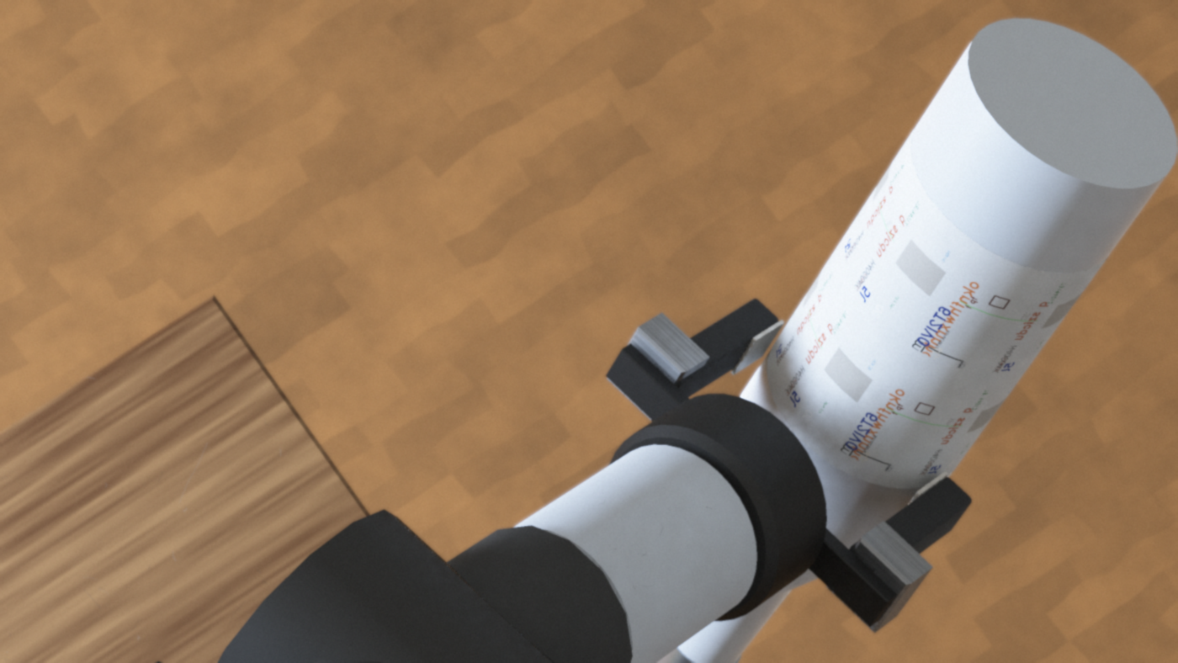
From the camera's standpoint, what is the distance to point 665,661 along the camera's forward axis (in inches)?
55.01

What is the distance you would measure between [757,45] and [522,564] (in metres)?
1.530

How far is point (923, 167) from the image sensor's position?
122.4cm

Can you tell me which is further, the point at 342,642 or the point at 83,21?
the point at 83,21

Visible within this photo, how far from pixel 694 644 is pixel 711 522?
7.57 inches

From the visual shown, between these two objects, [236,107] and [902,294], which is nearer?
[902,294]

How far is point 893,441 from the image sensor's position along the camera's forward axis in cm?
127.4

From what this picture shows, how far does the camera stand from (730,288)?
2588 mm

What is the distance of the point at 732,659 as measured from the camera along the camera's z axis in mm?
1392

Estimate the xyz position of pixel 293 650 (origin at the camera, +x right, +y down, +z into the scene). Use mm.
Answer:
(-86, 92, 1098)

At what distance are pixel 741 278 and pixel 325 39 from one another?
1.115 ft

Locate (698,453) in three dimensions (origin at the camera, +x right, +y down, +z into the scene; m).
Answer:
(0.035, 0.039, 1.221)

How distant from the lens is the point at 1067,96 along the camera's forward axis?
4.002ft

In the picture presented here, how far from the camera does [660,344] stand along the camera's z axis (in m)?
1.272

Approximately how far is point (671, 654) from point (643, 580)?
22.6cm

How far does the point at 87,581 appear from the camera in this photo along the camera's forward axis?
61.42 inches

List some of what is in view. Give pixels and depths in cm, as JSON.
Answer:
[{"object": "bottle", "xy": [956, 275], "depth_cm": 122.5}]

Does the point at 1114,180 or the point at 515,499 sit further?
the point at 515,499
